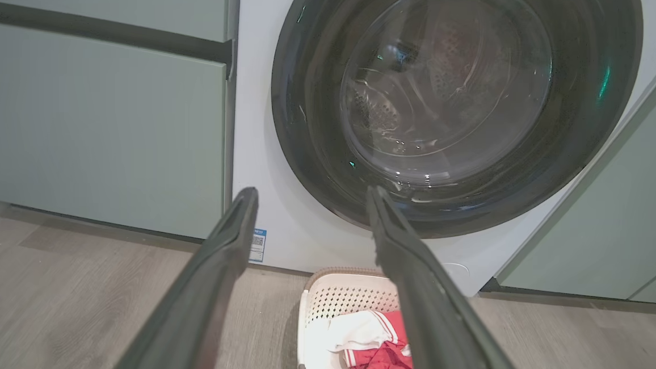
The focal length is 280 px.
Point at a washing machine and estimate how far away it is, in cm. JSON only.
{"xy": [443, 82], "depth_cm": 42.3}
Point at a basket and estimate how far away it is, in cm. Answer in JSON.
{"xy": [345, 290], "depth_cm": 56.2}
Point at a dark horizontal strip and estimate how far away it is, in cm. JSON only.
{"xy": [47, 20], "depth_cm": 38.5}
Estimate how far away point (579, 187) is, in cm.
50.1
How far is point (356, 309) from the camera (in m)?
0.584
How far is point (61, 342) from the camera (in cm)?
48.8
